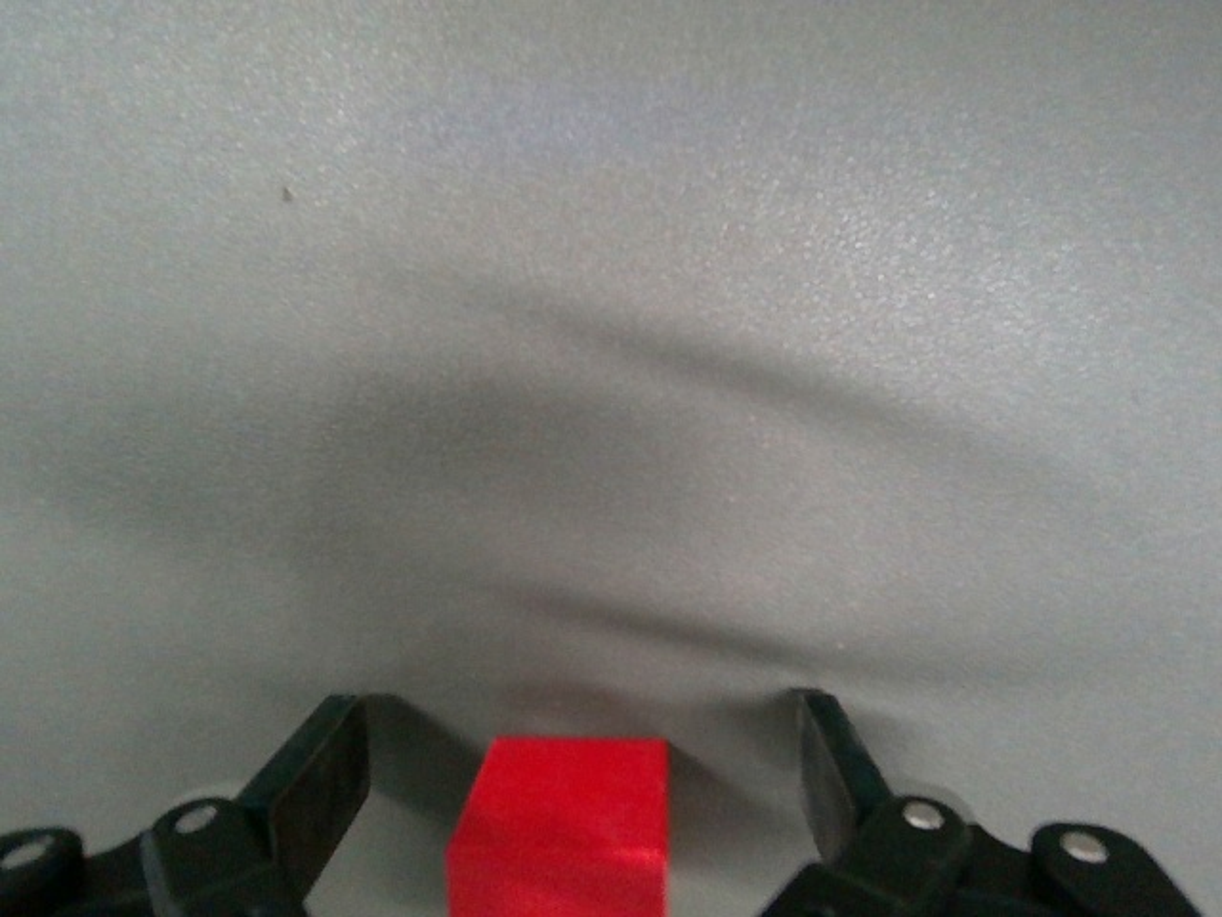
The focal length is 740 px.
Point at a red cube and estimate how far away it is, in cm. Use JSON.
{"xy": [562, 826], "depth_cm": 12.2}
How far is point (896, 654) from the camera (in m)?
0.144
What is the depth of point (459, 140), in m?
0.134
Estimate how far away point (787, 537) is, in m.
0.141
